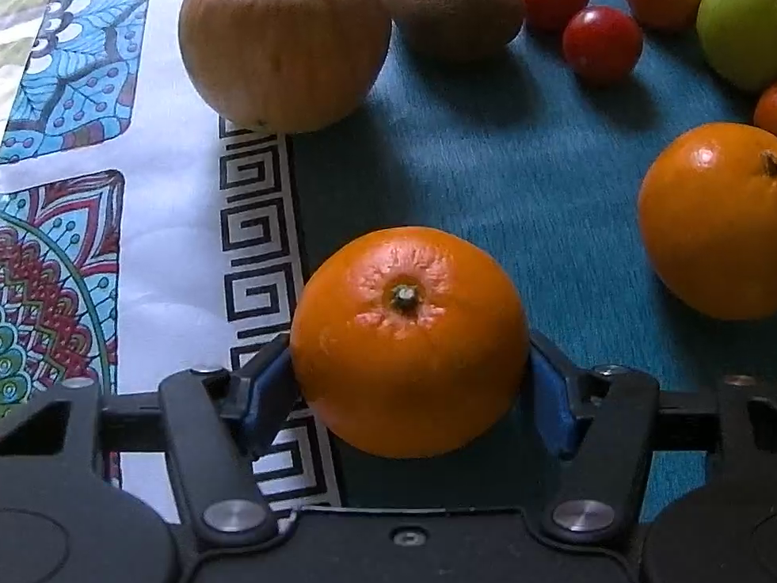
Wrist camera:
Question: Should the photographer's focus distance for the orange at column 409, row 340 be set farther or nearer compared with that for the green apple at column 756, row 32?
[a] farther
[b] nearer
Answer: b

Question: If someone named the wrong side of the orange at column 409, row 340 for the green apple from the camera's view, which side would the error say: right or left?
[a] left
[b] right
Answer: a

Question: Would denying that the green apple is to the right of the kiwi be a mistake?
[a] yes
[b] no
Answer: a

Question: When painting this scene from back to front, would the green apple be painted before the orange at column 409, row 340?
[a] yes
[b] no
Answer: a

